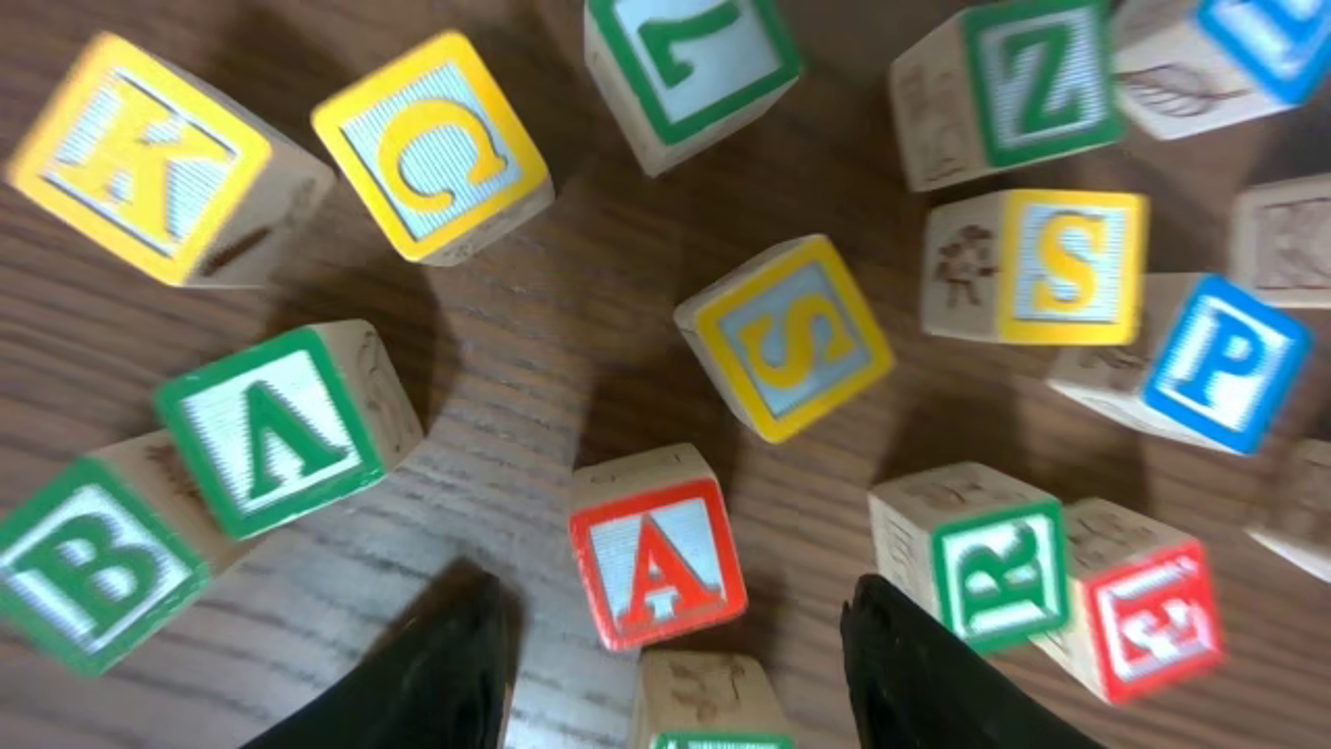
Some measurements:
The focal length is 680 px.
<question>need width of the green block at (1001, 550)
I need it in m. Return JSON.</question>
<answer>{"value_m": 0.028}</answer>
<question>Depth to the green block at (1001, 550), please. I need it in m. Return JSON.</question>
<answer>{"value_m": 0.137}</answer>
